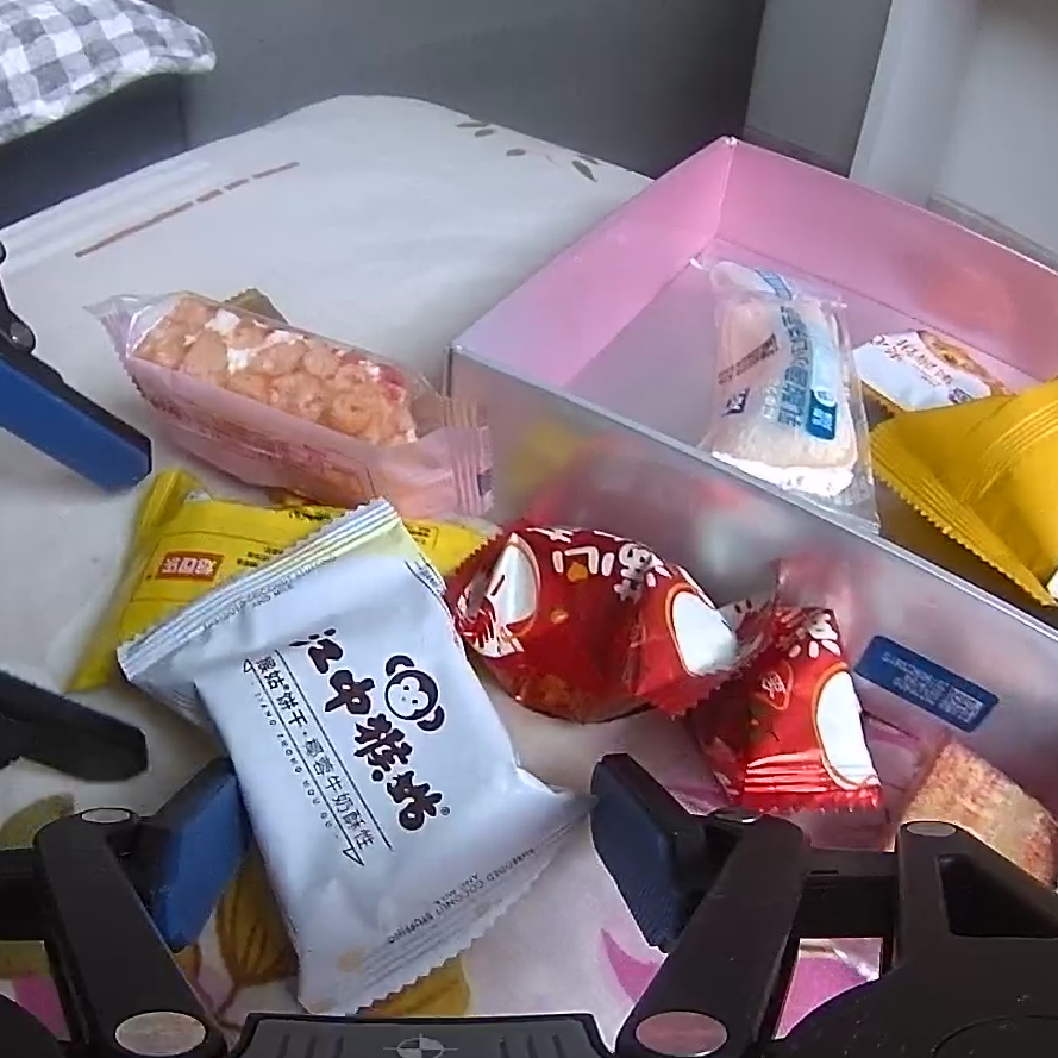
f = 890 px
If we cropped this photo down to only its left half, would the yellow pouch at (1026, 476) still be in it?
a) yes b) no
b) no
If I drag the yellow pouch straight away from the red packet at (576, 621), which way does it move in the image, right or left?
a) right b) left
a) right
